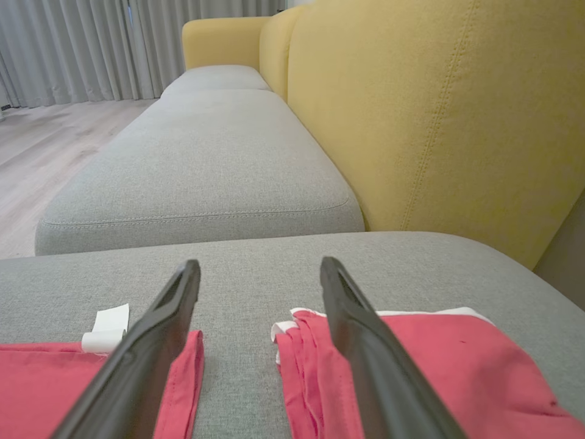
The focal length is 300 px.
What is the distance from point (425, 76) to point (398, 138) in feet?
0.275

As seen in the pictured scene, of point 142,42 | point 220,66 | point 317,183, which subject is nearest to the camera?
point 317,183

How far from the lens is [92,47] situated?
2823mm

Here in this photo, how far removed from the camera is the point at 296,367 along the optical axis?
6.00 inches

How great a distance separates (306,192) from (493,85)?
268 millimetres

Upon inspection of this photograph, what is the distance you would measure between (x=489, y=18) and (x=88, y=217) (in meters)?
0.573

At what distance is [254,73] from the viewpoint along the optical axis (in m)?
1.934

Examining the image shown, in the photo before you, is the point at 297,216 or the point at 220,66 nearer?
the point at 297,216

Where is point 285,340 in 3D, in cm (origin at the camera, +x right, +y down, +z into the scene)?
(-0.4, 6.8, 16.5)

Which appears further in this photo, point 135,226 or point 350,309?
point 135,226

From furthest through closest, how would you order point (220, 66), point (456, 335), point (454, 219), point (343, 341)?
point (220, 66) > point (454, 219) > point (456, 335) > point (343, 341)

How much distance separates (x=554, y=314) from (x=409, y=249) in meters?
0.133

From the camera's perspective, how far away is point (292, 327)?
0.177 metres

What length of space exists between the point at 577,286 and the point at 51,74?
4.038m

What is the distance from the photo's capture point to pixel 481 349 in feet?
0.583

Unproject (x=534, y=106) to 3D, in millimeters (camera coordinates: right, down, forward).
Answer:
(291, -136, 398)

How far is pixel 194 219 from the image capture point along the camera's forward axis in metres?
0.447

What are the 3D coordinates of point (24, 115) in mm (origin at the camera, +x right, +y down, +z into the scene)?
(-2530, -1000, 2575)

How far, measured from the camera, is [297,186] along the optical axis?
51.0 cm

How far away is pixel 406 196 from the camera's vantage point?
0.478 meters

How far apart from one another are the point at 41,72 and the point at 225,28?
2.110m

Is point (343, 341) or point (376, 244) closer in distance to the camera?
point (343, 341)

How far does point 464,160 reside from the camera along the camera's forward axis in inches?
16.83
